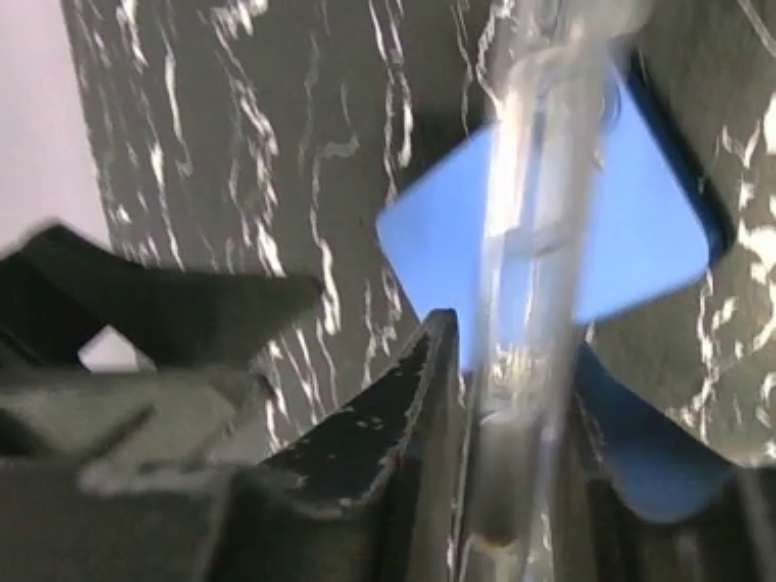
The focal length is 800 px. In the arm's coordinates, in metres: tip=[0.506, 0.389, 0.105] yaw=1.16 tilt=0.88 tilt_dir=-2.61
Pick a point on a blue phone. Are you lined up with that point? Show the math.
Blue phone: at (656, 227)
Going straight down, the gripper lands at: (743, 196)
Error right in the picture ≈ -0.022 m
Error up in the picture ≈ -0.013 m
Picture right, in the arm's axes = (cos(yaw), sin(yaw)) = (cos(1.16), sin(1.16)) = (0.399, 0.917)
Picture up, in the arm's axes = (-sin(yaw), cos(yaw)) = (-0.917, 0.399)
Move = error right · picture right + error up · picture up = -0.022 · (0.399, 0.917) + (-0.013) · (-0.917, 0.399) = (0.003, -0.025) m
Target = tip + move = (0.506, 0.389) + (0.003, -0.025) = (0.509, 0.364) m
Distance to move = √(0.003² + (-0.025)²) = 0.025 m
Lined up (within 0.02 m)? 0.025 ≥ 0.02, so no
